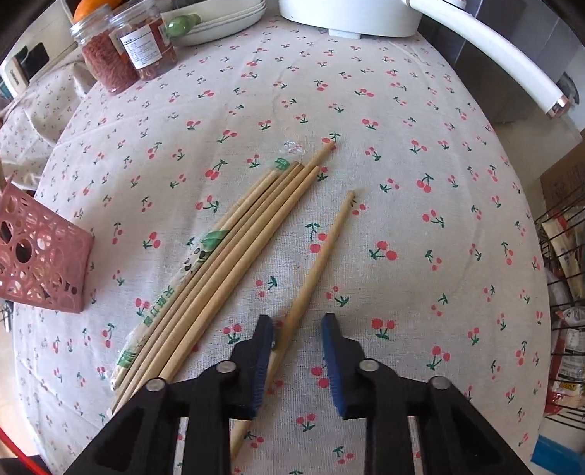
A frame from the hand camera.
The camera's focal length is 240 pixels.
viewer distance to the single chopstick at (x=319, y=260): 5.3in.
point (x=459, y=342) depth (from camera): 4.3in.
measured distance the single chopstick at (x=319, y=260) to point (x=324, y=139): 3.6in.
